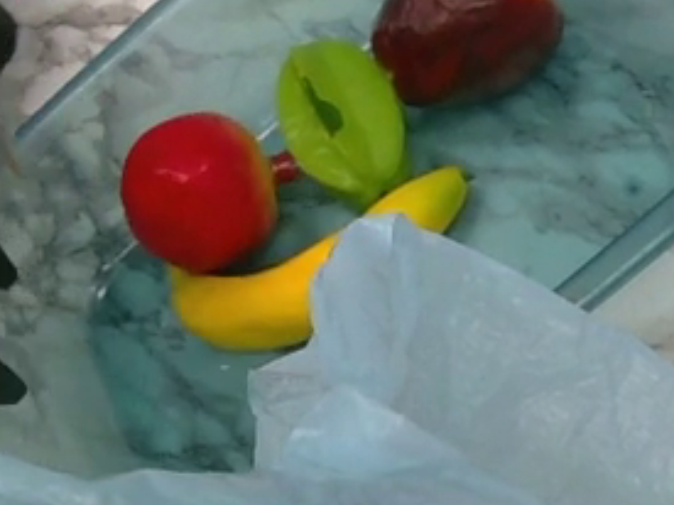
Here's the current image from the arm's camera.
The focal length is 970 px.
Q1. If the image's left-right axis were kept as is, which side of the dark red fruit at (x=471, y=20) would the yellow banana be on: right or left?
A1. left

Q2. If a curtain were drawn across the photo starting from the right edge, would the dark red fruit at (x=471, y=20) be hidden before the centre is?
A2. yes

Q3. With pixel rows counted downward from the top edge, which has the smaller row number, the dark red fruit at (x=471, y=20) or the yellow banana?
A3. the dark red fruit

Q4. Should someone behind the camera, looking the same way, grab the bright red fruit at (x=197, y=189) with their right or left hand to avoid reaching across their body?
A4. left

Q5. If the picture were mirrored top-to-bottom, would the dark red fruit at (x=471, y=20) then sit nearer the top edge than the bright red fruit at (x=197, y=189)?
A5. no

